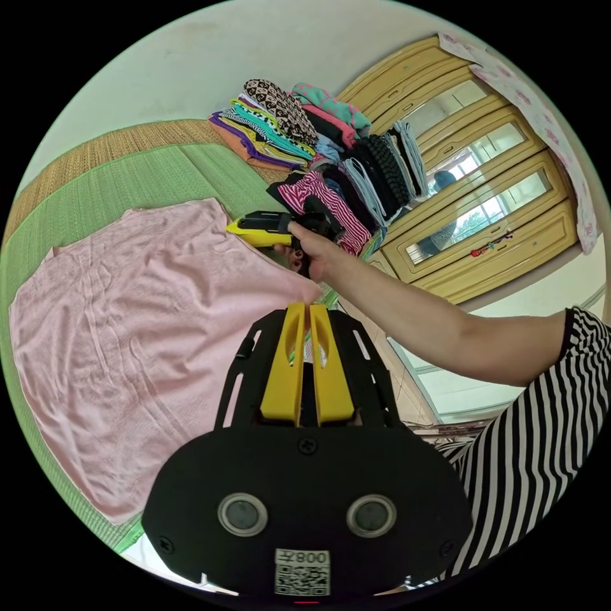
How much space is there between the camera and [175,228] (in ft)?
0.849

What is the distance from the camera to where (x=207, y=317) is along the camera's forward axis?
0.819 feet

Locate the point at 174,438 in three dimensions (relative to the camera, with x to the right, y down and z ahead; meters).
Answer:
(-0.172, 0.164, 0.157)

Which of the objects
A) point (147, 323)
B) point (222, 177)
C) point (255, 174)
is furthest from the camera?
point (255, 174)

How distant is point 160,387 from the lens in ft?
0.576

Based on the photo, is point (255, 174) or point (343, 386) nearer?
point (343, 386)

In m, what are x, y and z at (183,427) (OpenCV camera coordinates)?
(-0.164, 0.152, 0.172)

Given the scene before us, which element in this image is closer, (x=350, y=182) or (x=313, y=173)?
(x=313, y=173)

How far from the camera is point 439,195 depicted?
0.805 m

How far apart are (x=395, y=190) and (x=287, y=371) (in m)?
0.917

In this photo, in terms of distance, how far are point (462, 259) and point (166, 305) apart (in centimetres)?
152.6

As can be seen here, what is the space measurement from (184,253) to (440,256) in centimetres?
142.3

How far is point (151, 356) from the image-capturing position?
182mm

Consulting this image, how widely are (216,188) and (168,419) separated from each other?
49.6 cm

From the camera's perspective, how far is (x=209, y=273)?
0.901 ft

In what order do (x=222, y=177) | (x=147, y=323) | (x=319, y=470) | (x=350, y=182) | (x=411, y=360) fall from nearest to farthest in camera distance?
1. (x=319, y=470)
2. (x=147, y=323)
3. (x=222, y=177)
4. (x=350, y=182)
5. (x=411, y=360)

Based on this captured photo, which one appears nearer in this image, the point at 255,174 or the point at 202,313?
the point at 202,313

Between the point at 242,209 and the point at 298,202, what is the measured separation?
19.1cm

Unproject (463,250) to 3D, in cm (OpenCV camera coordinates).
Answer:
(107.4, -42.1, 90.9)

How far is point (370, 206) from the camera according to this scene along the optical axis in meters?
0.737

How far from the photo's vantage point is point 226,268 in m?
0.295

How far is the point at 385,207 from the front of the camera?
72.0 cm

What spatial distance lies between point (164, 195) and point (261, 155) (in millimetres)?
379
